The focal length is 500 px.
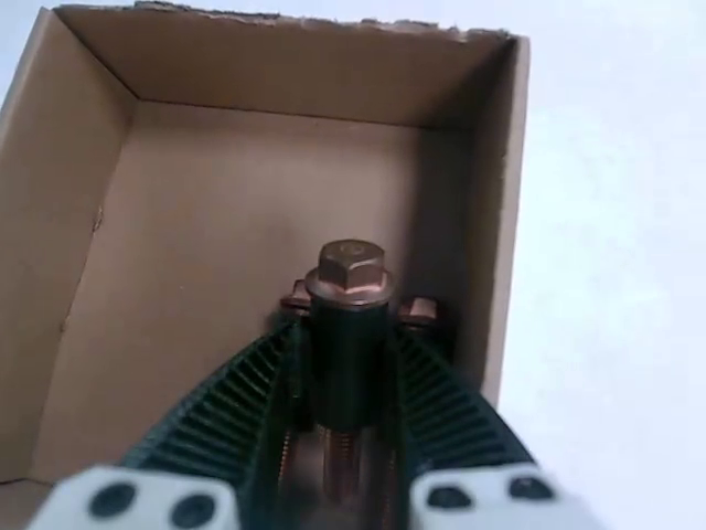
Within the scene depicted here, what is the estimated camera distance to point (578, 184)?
18.6cm

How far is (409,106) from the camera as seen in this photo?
181 millimetres

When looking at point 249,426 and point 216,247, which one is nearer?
point 249,426

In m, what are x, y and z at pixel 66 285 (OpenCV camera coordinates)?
(-0.111, 0.008, 0.186)

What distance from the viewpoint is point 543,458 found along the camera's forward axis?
16.2 centimetres

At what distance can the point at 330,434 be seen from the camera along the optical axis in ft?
0.444

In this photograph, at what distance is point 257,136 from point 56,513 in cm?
16.0

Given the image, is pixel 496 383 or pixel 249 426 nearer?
pixel 249 426

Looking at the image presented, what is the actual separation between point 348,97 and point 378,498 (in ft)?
0.454

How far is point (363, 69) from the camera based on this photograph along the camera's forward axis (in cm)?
16.6

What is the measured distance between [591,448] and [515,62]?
0.123 m

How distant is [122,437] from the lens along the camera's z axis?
0.578 feet

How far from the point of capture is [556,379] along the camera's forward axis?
0.168m

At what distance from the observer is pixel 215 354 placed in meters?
0.181

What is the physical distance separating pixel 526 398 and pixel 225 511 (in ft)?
0.401

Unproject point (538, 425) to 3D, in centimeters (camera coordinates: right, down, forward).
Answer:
(5.8, 5.3, 16.5)

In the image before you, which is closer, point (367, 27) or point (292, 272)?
point (367, 27)

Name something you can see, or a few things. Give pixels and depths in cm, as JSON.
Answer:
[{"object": "box", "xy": [277, 65], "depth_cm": 17.2}, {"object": "bolt", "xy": [352, 267], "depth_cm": 11.6}]
